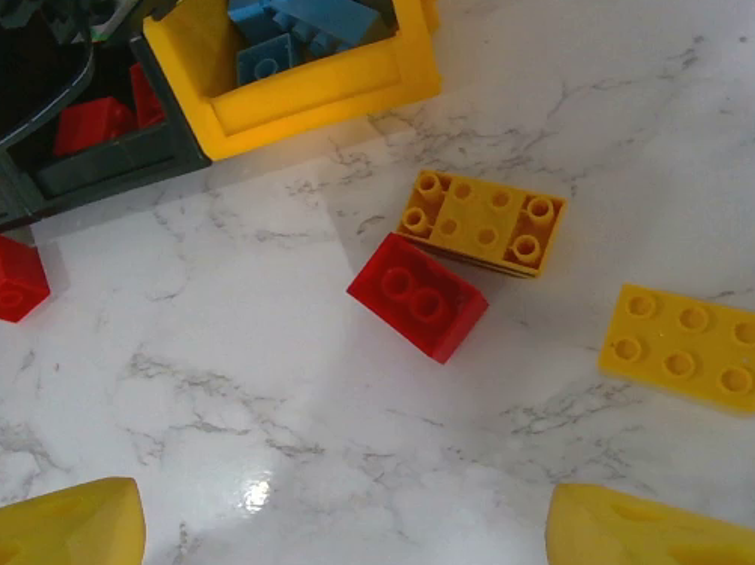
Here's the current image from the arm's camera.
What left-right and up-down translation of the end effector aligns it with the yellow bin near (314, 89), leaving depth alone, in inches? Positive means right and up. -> (-0.6, 1.6)
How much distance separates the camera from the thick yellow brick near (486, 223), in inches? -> 9.3
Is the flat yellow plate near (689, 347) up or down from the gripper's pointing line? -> down
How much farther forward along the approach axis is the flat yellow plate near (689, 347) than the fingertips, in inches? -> 3.9
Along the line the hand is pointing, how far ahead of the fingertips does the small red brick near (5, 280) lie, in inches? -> 9.2
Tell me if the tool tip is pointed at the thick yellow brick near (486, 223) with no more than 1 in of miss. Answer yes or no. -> no
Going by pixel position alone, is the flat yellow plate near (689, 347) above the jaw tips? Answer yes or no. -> yes
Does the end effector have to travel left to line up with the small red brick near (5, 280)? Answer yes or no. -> yes
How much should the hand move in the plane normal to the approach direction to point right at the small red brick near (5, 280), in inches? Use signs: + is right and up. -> (-7.6, -2.6)
